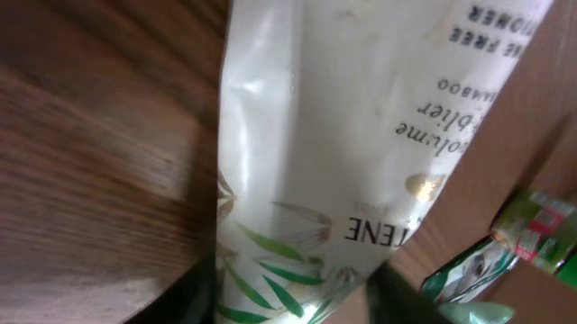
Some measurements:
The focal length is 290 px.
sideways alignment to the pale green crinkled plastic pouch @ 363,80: 2 cm to the right
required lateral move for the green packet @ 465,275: right
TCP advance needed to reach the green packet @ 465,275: 16 cm
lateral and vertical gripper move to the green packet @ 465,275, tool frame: 19 cm to the right; 17 cm down
